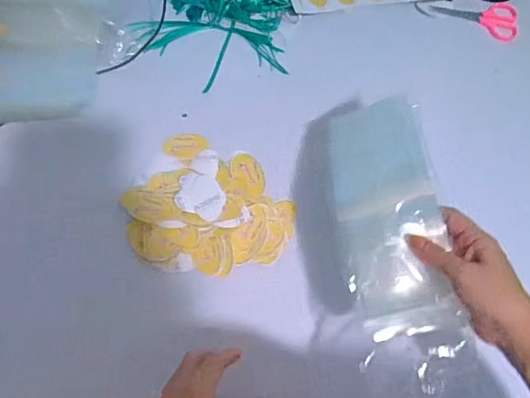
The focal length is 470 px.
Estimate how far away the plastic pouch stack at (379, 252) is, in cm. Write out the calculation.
Endpoints: (367, 105), (426, 394)
Physical size ~ 31.7 cm
Apparent size = sqrt((426 - 367)**2 + (394 - 105)**2) = 295 px
Distance from the camera = focal length * physical size / apparent size = 470 * 31.7 / 295 = 50.5 cm
